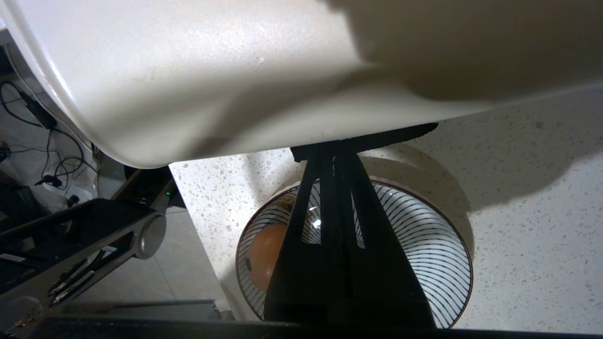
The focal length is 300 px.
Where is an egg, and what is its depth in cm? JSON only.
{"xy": [261, 256], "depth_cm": 22.6}
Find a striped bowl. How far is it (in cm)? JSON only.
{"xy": [424, 245], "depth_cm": 21.7}
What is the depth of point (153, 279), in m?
1.394
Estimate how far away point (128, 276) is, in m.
1.423
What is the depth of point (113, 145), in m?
0.070
